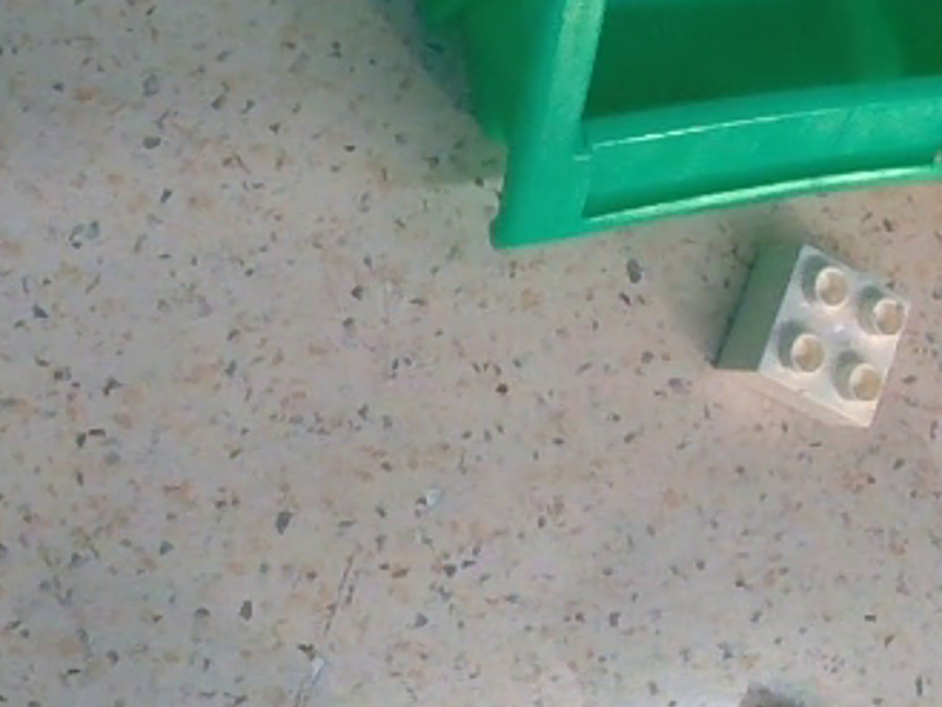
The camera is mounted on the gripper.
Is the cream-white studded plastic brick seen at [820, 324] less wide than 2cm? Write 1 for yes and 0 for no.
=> 0
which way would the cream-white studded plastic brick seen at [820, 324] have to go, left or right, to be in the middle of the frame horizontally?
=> left
